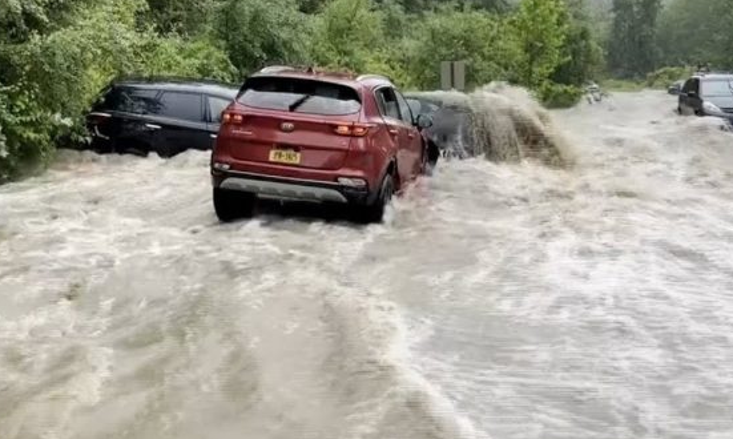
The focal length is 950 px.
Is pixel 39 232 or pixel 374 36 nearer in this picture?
pixel 39 232

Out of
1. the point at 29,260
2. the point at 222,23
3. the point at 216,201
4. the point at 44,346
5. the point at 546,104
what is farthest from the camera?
the point at 546,104

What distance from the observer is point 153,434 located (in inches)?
179

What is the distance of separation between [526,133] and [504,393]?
41.0ft

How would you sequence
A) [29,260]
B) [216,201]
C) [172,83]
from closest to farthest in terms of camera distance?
[29,260], [216,201], [172,83]

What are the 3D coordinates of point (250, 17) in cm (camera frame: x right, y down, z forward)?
(-309, -539, 2528)

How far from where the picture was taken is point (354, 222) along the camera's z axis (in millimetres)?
10268

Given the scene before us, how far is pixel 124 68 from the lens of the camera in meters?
14.7

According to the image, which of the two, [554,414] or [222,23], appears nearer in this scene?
[554,414]

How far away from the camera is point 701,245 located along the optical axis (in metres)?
9.57

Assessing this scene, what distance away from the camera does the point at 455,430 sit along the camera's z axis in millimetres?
4694

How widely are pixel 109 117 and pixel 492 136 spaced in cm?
656

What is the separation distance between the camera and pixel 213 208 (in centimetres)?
1087

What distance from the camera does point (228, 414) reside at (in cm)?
483

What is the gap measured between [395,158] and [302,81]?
59.3 inches

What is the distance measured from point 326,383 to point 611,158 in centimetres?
1422

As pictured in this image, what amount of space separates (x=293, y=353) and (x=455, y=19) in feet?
101

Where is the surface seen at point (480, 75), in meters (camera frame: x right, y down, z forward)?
(4.21, -5.32, 35.13)

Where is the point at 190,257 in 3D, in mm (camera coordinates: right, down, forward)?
(-1548, 334, 8353)

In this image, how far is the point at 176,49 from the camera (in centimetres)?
2186

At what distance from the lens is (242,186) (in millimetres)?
9627

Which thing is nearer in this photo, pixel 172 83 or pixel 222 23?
pixel 172 83

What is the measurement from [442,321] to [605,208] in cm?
598
